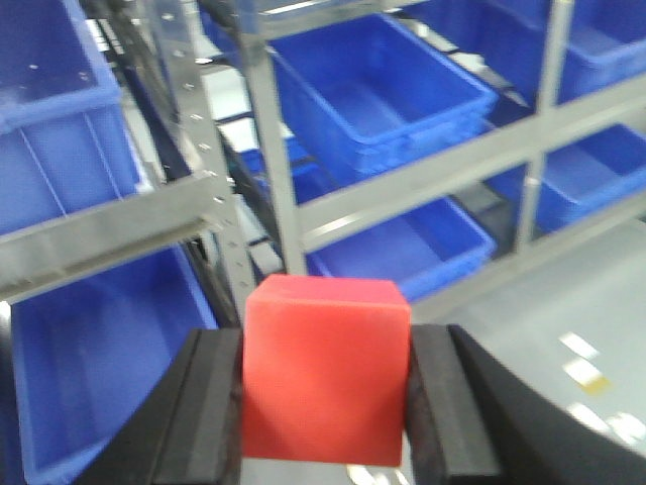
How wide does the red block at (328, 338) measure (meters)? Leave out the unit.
0.034

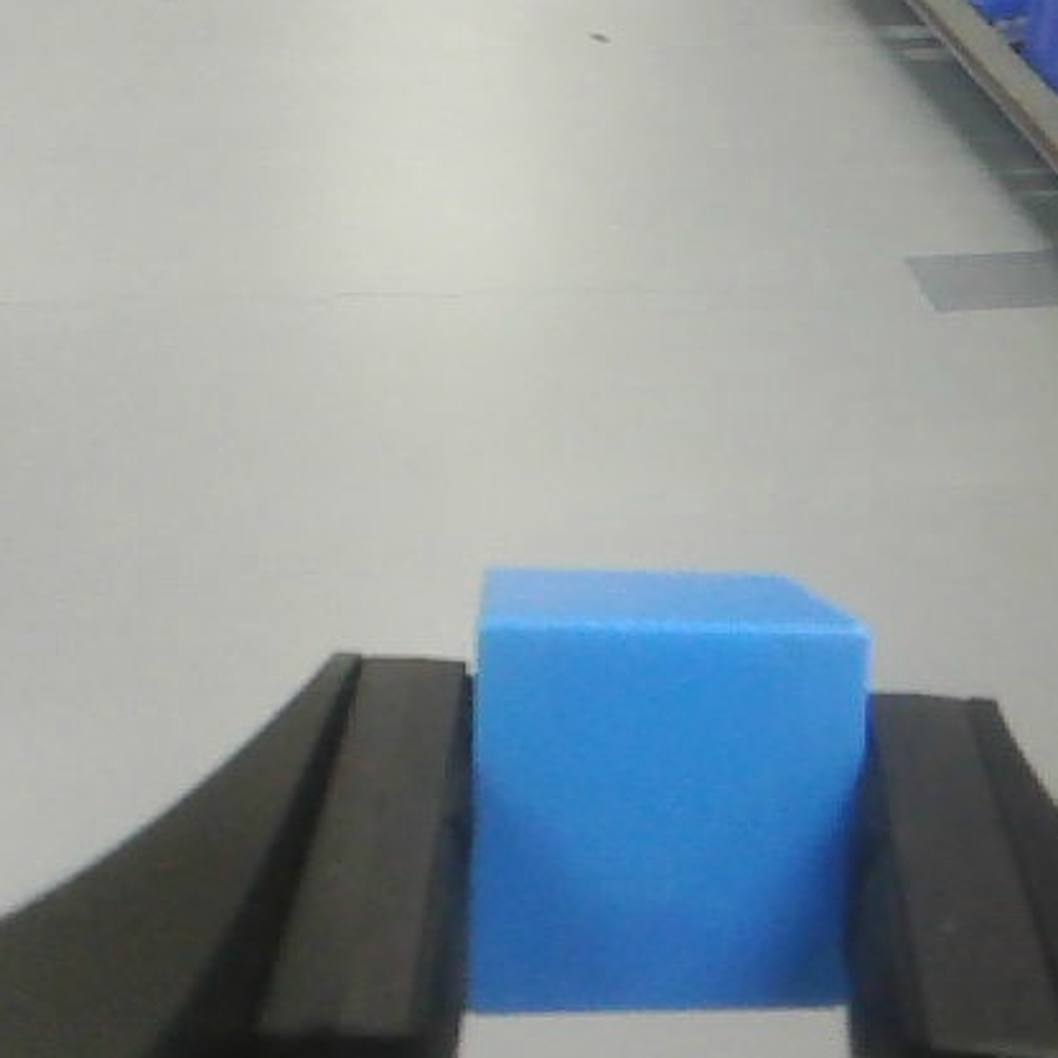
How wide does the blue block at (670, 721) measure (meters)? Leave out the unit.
0.033

